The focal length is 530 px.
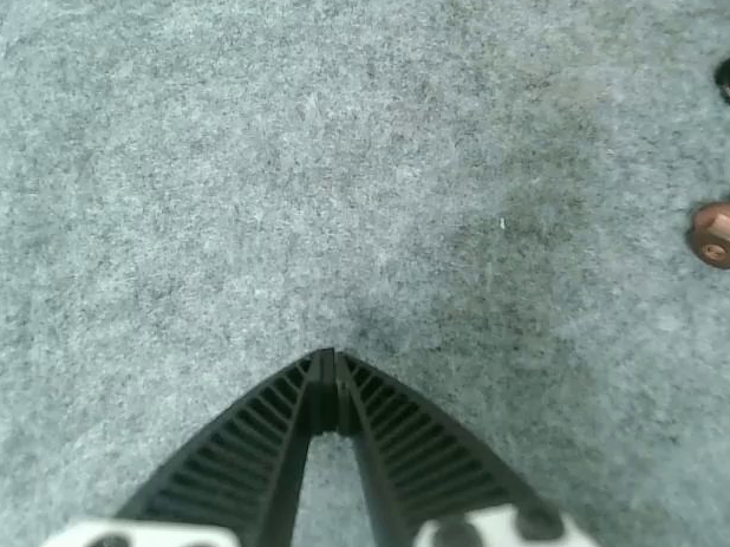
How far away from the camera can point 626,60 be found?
0.17 m

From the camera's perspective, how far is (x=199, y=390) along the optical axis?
15.6cm

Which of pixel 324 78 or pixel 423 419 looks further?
pixel 324 78

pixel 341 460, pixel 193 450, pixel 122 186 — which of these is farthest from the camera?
pixel 122 186

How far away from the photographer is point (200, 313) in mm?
162

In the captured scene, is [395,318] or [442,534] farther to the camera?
[395,318]

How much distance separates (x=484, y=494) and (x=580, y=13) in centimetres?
16.7

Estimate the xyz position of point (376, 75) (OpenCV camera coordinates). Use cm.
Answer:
(0.4, -6.7, 17.9)

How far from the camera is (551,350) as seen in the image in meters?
0.15

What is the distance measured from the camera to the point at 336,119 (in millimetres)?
176

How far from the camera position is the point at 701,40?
0.576 feet

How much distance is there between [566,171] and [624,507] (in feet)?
0.32

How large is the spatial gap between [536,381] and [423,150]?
0.258 ft

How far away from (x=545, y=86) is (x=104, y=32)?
0.15 m

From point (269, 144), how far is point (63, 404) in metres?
0.10

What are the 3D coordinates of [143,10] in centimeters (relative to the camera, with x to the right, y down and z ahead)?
(-7.9, -9.4, 19.1)

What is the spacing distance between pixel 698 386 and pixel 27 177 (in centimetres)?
21.5

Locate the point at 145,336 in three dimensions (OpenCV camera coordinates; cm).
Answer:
(-6.6, 1.9, 16.1)

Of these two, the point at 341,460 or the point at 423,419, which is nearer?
the point at 423,419

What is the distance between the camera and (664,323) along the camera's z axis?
15.3 centimetres

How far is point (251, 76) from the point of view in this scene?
18.2 cm

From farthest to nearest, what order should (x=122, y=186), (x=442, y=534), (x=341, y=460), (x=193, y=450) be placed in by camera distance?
1. (x=122, y=186)
2. (x=341, y=460)
3. (x=193, y=450)
4. (x=442, y=534)

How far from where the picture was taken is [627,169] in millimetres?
165
